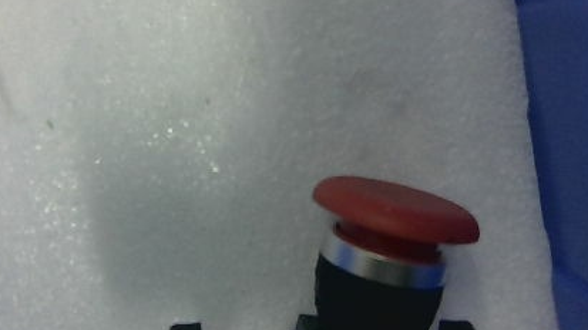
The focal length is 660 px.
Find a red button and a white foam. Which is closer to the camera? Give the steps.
Red button: pixel (400, 222), depth: about 14.2 cm
White foam: pixel (113, 40), depth: about 17.5 cm
Comparison: 14.2 < 17.5
Closer: red button
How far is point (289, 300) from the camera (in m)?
0.189
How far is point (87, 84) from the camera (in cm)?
17.7
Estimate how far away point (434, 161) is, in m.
0.184
